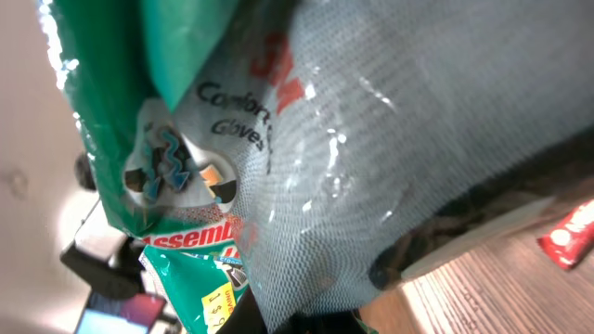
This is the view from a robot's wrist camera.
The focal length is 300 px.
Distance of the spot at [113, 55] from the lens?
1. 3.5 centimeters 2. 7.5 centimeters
2.
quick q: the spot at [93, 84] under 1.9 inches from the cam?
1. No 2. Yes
1.
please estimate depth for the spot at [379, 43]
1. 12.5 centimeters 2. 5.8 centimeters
2.
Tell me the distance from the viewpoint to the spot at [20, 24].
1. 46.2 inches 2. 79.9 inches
2.
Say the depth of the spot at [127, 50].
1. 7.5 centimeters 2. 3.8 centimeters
1.
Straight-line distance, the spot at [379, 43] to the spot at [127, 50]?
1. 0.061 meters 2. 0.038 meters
1.
